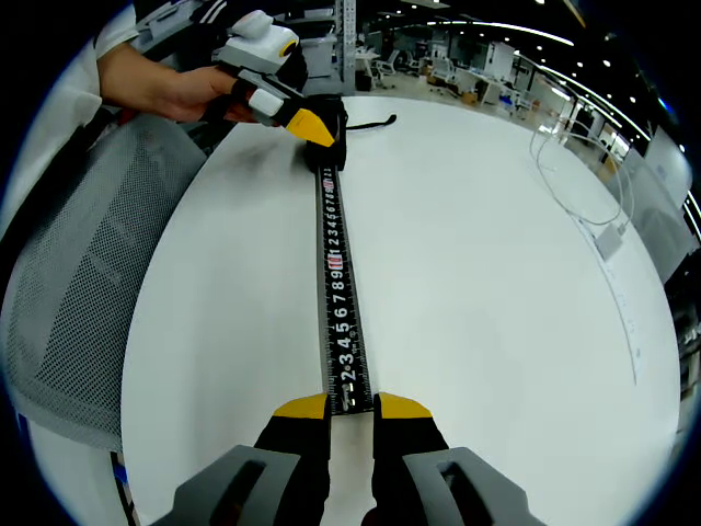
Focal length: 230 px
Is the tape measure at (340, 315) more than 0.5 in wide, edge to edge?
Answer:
yes
